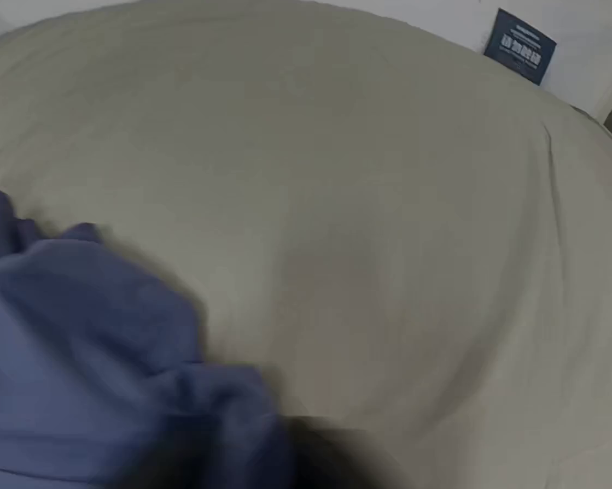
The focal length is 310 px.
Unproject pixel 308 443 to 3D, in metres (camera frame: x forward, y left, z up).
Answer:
(0.079, -0.003, -0.058)

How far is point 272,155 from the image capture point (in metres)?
0.173

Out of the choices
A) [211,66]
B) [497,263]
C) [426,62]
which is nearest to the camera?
[497,263]

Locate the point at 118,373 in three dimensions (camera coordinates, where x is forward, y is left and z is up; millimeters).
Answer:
(91, 67, -46)

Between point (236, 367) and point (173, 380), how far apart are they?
0.077ft

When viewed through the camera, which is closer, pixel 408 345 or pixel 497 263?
pixel 408 345

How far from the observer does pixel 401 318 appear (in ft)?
0.435

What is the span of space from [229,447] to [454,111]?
1.009 ft

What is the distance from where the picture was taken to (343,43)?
312 millimetres

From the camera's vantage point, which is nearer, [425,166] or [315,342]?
[315,342]

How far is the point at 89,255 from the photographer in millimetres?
109

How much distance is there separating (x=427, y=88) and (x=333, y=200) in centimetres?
20.6

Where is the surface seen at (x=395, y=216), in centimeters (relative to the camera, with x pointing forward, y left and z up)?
(16.5, -4.8, 1.6)

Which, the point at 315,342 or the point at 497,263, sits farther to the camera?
the point at 497,263

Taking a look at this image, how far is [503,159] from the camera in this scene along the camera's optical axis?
232 mm

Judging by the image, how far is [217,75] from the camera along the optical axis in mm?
222

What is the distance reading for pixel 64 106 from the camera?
0.183 meters

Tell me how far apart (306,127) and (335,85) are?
7.4cm

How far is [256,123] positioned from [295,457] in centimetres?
18.2

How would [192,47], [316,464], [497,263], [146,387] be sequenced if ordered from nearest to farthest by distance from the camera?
[316,464] → [146,387] → [497,263] → [192,47]

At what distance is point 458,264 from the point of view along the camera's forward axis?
0.513 feet

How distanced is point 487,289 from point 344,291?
8.4cm

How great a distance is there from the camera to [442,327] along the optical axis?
134mm
